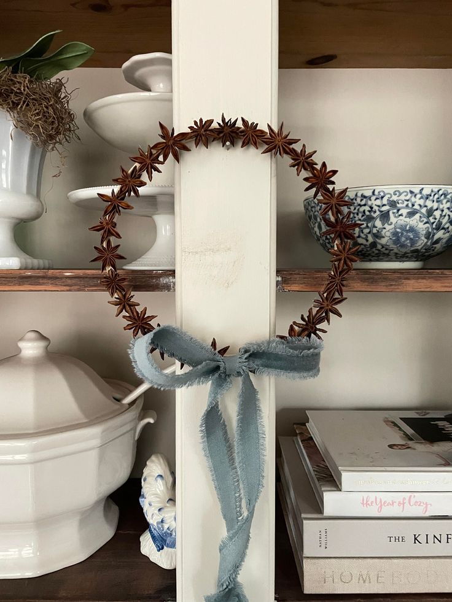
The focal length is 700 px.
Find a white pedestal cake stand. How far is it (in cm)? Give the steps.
Position in the image: (142, 208)
Edges: (80, 188), (173, 243)
Size in pixels = √((173 − 80)² + (243 − 188)²) = 108 px
Actual size ≈ 11.6 cm
Distance from the camera = focal length × actual size ÷ size in pixels = 700 × 11.6 ÷ 108 = 75.2 cm
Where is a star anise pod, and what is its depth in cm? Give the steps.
Position in the image: (170, 143)
Edges: (152, 150), (188, 135)
Size in pixels = √((188 − 152)² + (150 − 135)²) = 39 px
Actual size ≈ 3.3 cm
Distance from the camera = focal length × actual size ÷ size in pixels = 700 × 3.3 ÷ 39 = 59.2 cm
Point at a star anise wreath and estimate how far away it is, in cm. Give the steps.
Position in the image: (248, 139)
Edges: (104, 209), (358, 226)
Size in pixels = √((358 − 104)² + (226 − 209)²) = 255 px
Actual size ≈ 22.1 cm
Distance from the camera = focal length × actual size ÷ size in pixels = 700 × 22.1 ÷ 255 = 60.7 cm
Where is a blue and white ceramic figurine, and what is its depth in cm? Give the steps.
Position in the image: (159, 511)
Edges: (156, 453), (164, 567)
Size in pixels = √((164 − 156)² + (567 − 453)²) = 114 px
Actual size ≈ 11.9 cm
Distance from the camera = focal length × actual size ÷ size in pixels = 700 × 11.9 ÷ 114 = 73.1 cm
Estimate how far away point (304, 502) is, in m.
0.715
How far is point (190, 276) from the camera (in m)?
0.619
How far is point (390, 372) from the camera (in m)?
0.916
